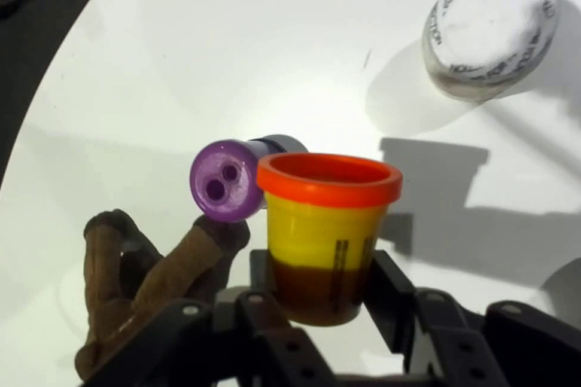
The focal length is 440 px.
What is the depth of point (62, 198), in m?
0.365
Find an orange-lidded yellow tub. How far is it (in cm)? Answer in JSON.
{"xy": [325, 230], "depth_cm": 14.0}
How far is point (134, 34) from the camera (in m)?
0.308
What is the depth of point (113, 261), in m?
0.303
